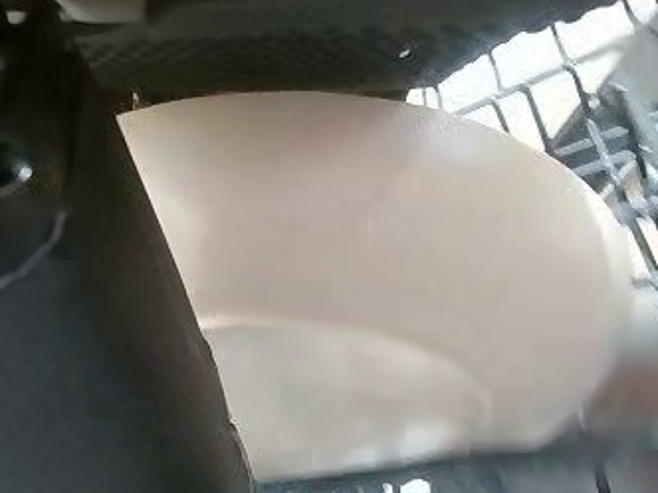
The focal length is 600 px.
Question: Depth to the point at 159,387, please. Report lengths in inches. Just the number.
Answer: 2.6

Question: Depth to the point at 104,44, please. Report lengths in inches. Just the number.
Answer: 2.8

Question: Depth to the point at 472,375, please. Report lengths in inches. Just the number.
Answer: 5.5

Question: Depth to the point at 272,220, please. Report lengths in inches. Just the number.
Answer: 4.4

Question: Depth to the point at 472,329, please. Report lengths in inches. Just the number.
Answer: 5.3

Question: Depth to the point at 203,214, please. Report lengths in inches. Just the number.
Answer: 4.2

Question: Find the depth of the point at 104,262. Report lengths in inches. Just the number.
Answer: 2.2

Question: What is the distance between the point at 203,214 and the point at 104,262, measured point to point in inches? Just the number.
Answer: 2.0

